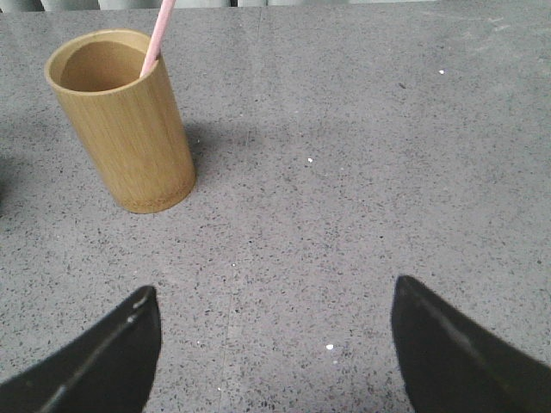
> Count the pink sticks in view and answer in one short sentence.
There is one pink stick in view.
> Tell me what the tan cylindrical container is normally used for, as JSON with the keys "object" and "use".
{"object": "tan cylindrical container", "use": "holding drinks or upright items such as utensils"}
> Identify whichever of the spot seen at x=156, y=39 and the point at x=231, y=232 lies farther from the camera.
Looks like the point at x=231, y=232.
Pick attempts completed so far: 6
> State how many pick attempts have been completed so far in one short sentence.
6 pick attempts have been completed so far.
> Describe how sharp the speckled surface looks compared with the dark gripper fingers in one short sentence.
The speckled surface is in focus, while the dark gripper fingers are blurry.
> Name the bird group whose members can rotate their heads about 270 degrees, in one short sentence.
Owls can rotate their heads about 270 degrees.
